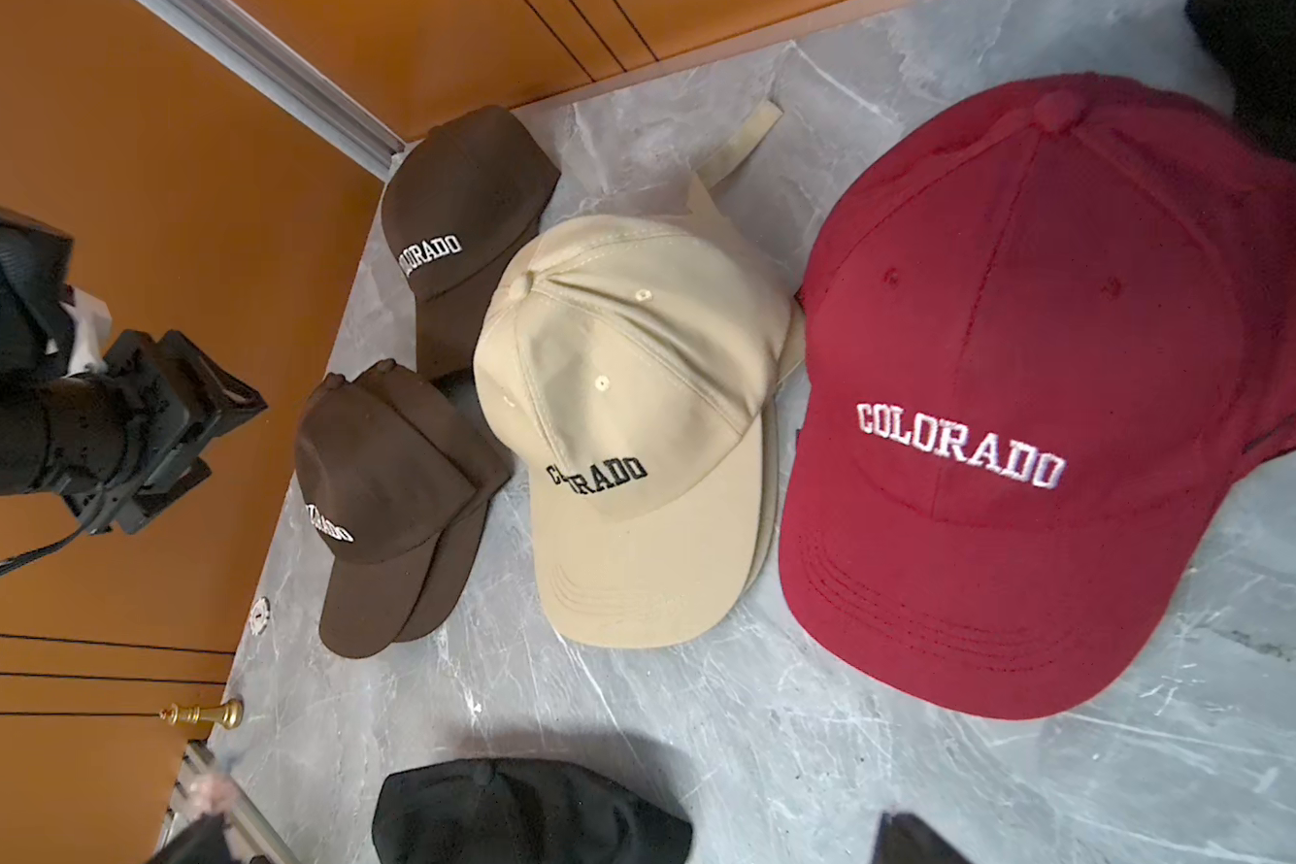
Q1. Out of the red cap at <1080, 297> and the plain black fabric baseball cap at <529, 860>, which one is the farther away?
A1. the plain black fabric baseball cap

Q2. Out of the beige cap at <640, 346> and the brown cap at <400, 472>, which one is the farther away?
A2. the brown cap

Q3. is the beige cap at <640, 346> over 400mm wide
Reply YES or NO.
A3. NO

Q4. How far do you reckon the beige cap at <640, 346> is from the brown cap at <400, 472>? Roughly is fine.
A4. about 22cm

